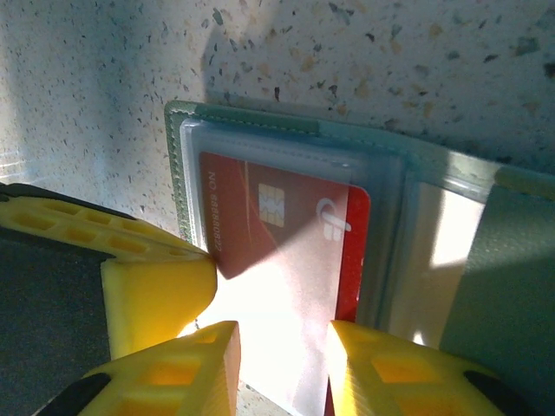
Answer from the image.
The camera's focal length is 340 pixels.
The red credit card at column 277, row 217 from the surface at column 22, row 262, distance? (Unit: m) Around 0.059m.
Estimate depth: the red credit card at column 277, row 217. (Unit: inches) Its depth is about 3.5in.
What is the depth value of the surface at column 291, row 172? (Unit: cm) Approximately 8.0cm.
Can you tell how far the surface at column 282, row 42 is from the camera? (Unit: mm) Maybe 87mm.
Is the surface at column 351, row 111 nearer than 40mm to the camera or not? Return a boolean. False
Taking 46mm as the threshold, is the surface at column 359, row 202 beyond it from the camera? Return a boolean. True
